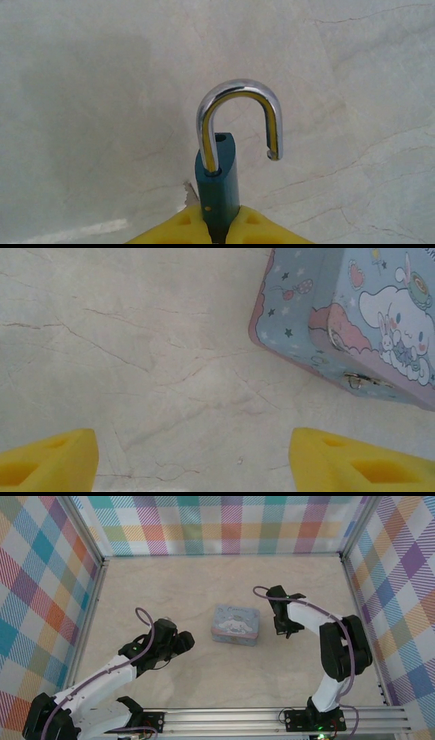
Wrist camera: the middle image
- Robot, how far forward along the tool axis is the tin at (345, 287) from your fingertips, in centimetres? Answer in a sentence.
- Along the gripper's pointing direction, the tin at (345, 287) lies ahead of the fingertips by 10.4 centimetres.
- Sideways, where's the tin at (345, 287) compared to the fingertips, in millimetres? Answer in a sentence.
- With respect to the gripper tips, the lateral displacement of the tin at (345, 287) is 94 millimetres to the right.
